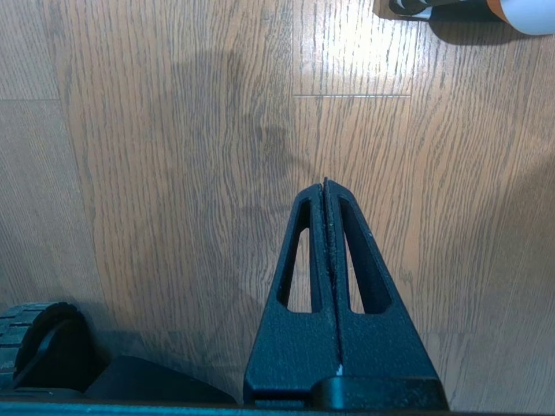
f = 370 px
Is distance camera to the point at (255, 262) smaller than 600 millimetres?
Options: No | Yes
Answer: Yes
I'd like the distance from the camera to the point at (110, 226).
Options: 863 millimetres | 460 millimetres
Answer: 460 millimetres
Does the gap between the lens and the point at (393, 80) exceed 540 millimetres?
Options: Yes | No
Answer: No
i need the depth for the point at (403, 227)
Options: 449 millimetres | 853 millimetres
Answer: 449 millimetres
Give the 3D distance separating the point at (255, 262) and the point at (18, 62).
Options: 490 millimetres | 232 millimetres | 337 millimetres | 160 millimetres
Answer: 337 millimetres
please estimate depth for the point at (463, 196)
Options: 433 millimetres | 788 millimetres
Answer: 433 millimetres
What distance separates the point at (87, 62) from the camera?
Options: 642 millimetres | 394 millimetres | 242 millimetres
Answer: 394 millimetres
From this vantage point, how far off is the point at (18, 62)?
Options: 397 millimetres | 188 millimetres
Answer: 397 millimetres
